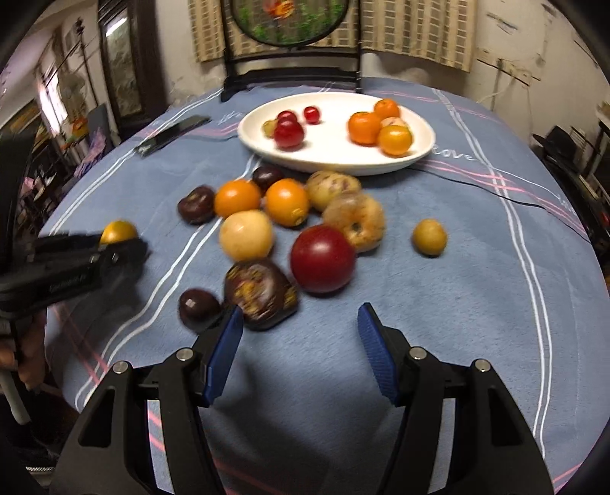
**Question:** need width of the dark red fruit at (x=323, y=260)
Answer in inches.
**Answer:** 1.5 inches, roughly.

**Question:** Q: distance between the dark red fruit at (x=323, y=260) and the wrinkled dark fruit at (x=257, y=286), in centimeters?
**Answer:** Just about 4.0 centimeters.

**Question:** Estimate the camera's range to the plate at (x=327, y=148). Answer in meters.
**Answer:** I'd say 0.265 meters.

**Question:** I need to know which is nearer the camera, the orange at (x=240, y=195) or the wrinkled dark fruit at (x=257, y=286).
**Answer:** The wrinkled dark fruit, by the look of it.

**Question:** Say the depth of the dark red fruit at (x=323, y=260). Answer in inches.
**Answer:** Depth: 5.2 inches.

